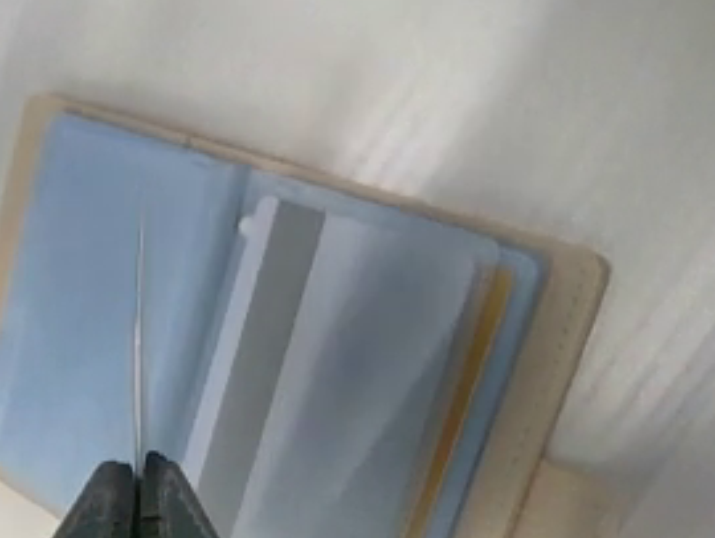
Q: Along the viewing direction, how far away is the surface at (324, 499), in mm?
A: Estimated at 224 mm.
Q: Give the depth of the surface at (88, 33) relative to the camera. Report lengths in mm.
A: 275 mm, roughly.
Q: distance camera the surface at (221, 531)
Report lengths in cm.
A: I'd estimate 23.4 cm.
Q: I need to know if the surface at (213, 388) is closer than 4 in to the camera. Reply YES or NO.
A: NO.
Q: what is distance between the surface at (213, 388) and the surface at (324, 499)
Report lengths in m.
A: About 0.037 m.
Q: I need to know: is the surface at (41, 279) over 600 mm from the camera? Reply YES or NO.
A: NO.
